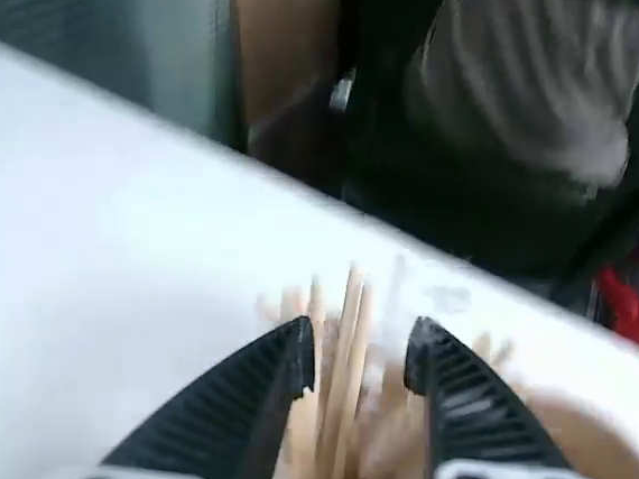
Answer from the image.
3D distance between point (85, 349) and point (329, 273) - 19.2 cm
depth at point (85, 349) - 35.4 cm
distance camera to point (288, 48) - 137.3 cm
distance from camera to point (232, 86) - 130.6 cm
